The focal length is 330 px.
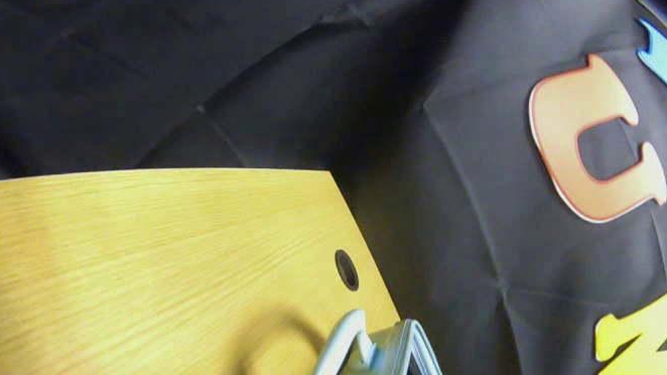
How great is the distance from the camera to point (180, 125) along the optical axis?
0.477 metres

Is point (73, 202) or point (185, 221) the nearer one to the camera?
point (73, 202)

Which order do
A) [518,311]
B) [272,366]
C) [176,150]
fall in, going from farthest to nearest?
[176,150] → [518,311] → [272,366]

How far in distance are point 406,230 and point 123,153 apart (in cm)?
47.6

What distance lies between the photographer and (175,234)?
5.63 inches

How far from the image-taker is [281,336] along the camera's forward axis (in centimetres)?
17.3

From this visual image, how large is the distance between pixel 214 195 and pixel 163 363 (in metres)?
0.122

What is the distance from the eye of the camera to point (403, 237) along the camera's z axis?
0.444m

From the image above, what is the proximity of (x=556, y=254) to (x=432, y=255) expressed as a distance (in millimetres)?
201

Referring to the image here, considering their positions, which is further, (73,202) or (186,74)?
(186,74)

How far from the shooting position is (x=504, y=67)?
400 mm

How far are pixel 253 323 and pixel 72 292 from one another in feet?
0.343

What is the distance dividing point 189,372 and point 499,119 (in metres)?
0.472

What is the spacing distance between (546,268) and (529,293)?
0.051m

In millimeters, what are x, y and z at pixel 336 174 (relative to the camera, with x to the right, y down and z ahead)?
(4, -22, 478)

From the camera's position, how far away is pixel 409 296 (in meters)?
0.442

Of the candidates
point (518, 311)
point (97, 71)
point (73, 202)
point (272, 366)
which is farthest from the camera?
point (518, 311)

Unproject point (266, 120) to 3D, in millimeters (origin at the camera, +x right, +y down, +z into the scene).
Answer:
(-101, -123, 488)

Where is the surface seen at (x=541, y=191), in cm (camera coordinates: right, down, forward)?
(30.1, -1.4, 39.5)

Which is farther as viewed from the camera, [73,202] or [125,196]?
[125,196]

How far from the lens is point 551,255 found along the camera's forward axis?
1.273 feet

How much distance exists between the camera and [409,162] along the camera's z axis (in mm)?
439

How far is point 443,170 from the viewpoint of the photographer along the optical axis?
0.426 m
